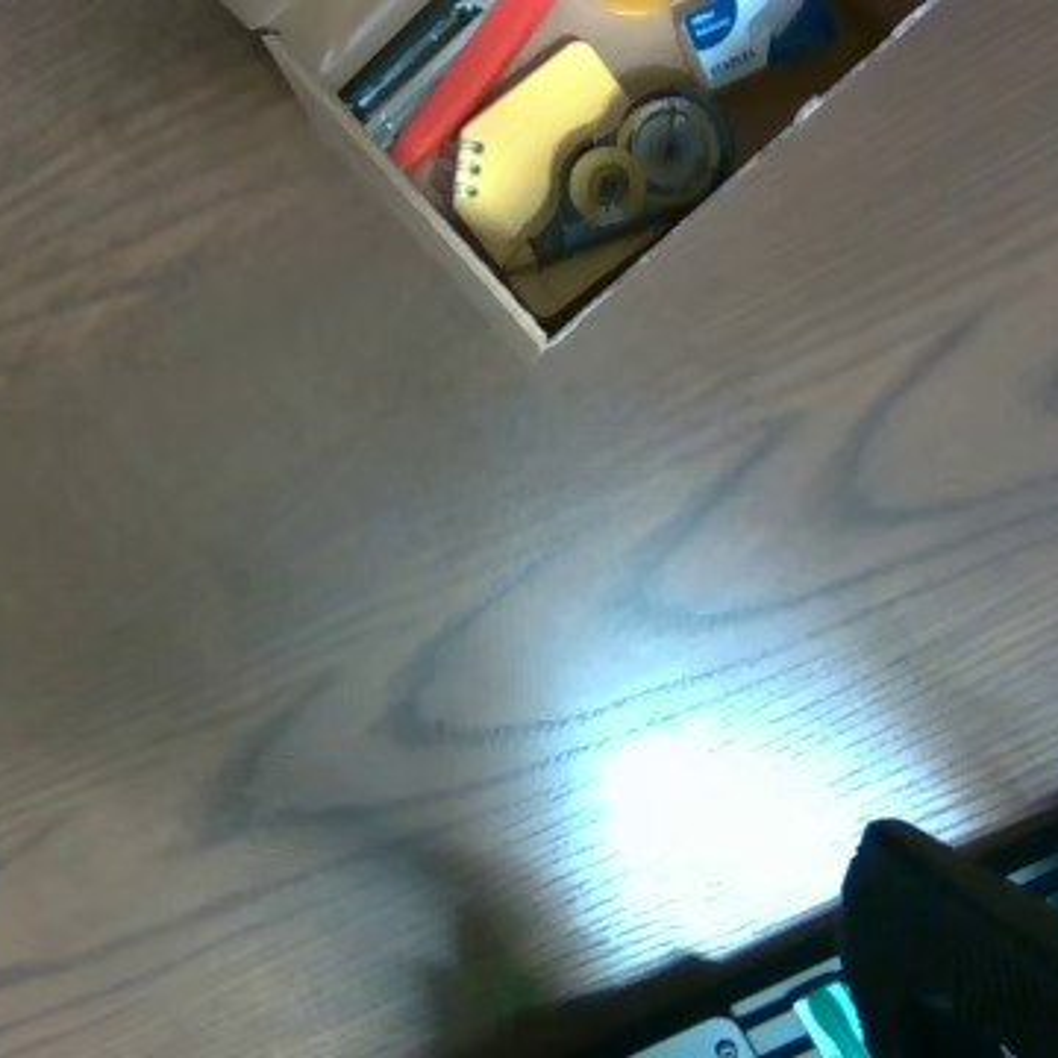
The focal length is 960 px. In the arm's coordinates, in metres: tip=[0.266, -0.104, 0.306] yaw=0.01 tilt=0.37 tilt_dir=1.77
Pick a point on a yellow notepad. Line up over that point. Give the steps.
Yellow notepad: at (559, 107)
Going straight down, the gripper lands at: (446, 543)
Offset right in the picture ≈ 0.043 m
Offset up in the picture ≈ 0.175 m
Picture right, in the arm's axes = (cos(yaw), sin(yaw)) = (cos(0.01), sin(0.01)) = (1.000, 0.010)
Picture up, in the arm's axes = (-sin(yaw), cos(yaw)) = (-0.010, 1.000)
Move = offset right × picture right + offset up × picture up = 0.043 × (1.000, 0.010) + 0.175 × (-0.010, 1.000) = (0.041, 0.175) m
Target = tip + move = (0.266, -0.104) + (0.041, 0.175) = (0.307, 0.071) m
Distance to move = √(0.041² + 0.175²) = 0.180 m
Lined up already (within 0.02 m)? 0.180 ≥ 0.02, so no
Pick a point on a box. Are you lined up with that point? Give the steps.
Box: at (345, 42)
Going straight down, the gripper lands at: (446, 543)
Offset right in the picture ≈ -0.041 m
Offset up in the picture ≈ 0.196 m
Picture right, in the arm's axes = (cos(yaw), sin(yaw)) = (cos(0.01), sin(0.01)) = (1.000, 0.010)
Picture up, in the arm's axes = (-sin(yaw), cos(yaw)) = (-0.010, 1.000)
Move = offset right × picture right + offset up × picture up = -0.041 × (1.000, 0.010) + 0.196 × (-0.010, 1.000) = (-0.043, 0.196) m
Target = tip + move = (0.266, -0.104) + (-0.043, 0.196) = (0.223, 0.092) m
Distance to move = √((-0.043)² + 0.196²) = 0.201 m
Lined up (within 0.02 m)? 0.201 ≥ 0.02, so no
